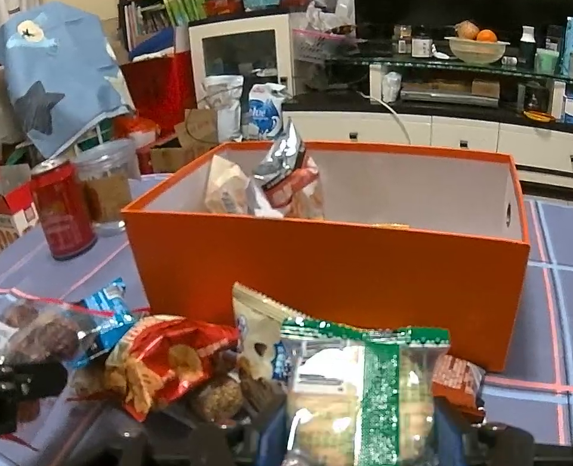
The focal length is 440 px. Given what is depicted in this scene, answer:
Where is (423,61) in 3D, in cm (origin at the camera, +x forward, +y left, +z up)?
(148.9, -47.0, 63.9)

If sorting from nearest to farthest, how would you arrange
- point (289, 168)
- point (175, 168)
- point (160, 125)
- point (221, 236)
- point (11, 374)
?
1. point (11, 374)
2. point (221, 236)
3. point (289, 168)
4. point (175, 168)
5. point (160, 125)

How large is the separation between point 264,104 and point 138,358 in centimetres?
163.9

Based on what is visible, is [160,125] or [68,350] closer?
[68,350]

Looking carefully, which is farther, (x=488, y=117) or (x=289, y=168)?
(x=488, y=117)

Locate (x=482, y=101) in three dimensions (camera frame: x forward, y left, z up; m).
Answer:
(1.461, -0.687, 0.499)

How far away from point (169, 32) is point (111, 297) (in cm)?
187.4

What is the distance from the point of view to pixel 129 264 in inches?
18.52

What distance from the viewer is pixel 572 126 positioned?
129.2 centimetres

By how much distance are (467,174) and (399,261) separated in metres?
0.170

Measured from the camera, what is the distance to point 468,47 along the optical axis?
4.666ft

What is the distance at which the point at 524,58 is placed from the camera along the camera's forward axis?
1389mm

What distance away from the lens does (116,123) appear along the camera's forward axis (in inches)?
62.12

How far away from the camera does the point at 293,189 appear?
1.079ft

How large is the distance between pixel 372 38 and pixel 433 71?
333 mm

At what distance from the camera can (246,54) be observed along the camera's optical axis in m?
1.826

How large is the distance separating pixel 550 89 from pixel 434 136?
1.557 ft

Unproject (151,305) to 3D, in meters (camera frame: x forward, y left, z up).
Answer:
(0.363, 0.116, -0.058)

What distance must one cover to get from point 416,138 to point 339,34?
21.63 inches

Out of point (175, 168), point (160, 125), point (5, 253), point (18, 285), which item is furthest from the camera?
point (160, 125)

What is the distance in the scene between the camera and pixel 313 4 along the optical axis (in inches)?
69.81

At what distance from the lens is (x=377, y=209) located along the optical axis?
42.1cm

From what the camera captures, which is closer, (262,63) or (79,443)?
(79,443)
